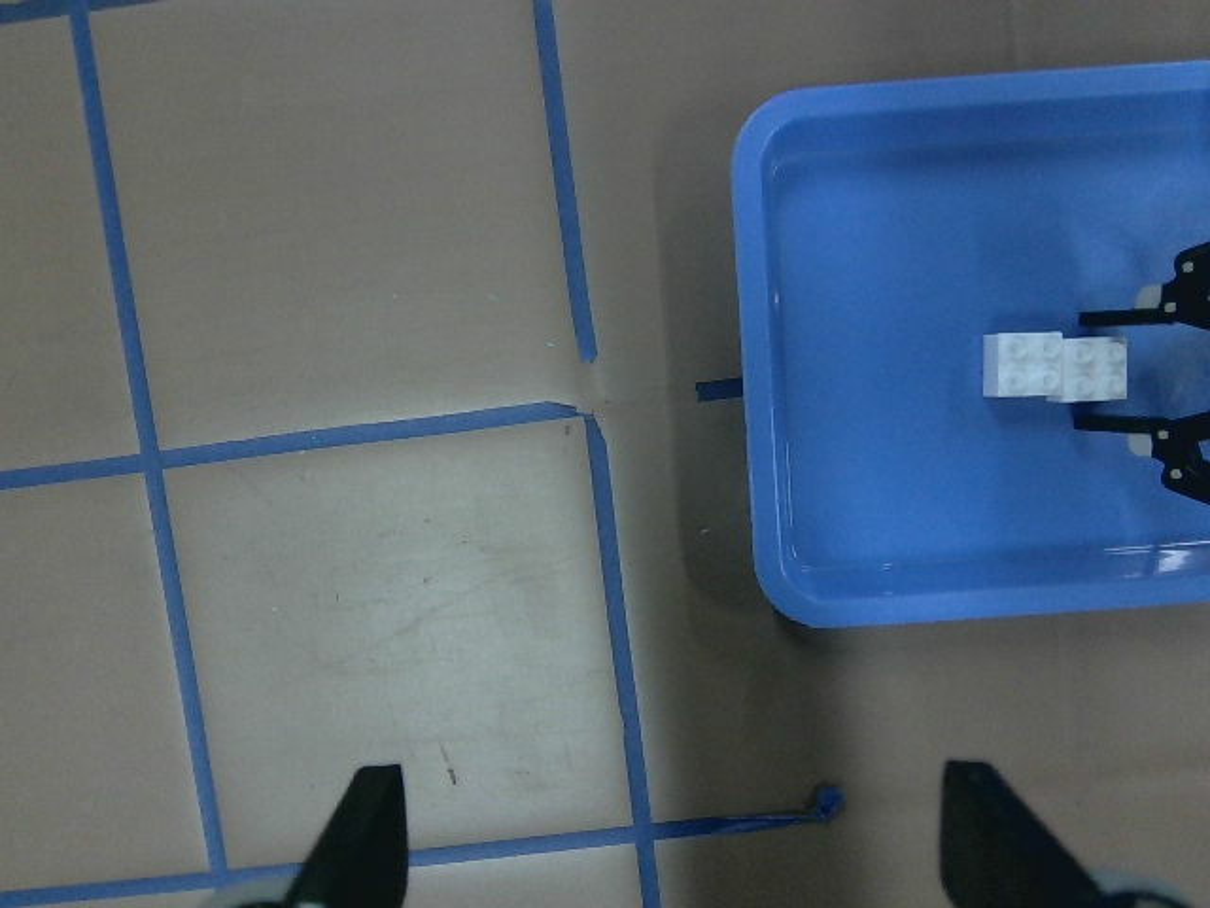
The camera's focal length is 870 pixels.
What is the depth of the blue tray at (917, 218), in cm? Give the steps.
Actual size ≈ 26.5 cm
Edge pixels: (968, 78), (999, 614)
Size in the image = sqrt((999 - 968)^2 + (614 - 78)^2) = 537 px
Distance = focal length * actual size / size in the image = 870 * 26.5 / 537 = 42.9 cm
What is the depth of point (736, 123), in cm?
45.5
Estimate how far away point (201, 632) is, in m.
0.48
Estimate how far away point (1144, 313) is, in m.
0.43
